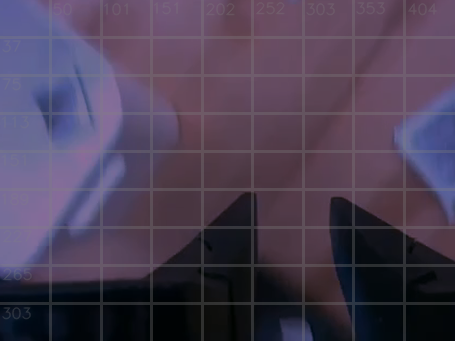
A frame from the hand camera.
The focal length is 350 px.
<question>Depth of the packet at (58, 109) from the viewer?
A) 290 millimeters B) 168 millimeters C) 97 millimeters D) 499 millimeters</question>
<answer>A)</answer>
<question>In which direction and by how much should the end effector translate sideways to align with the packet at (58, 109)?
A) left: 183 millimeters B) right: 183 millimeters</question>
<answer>A)</answer>
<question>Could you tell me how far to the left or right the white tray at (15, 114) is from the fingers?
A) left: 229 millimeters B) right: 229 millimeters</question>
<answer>A)</answer>
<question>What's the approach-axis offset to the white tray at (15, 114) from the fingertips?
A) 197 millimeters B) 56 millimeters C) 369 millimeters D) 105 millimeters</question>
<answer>A)</answer>
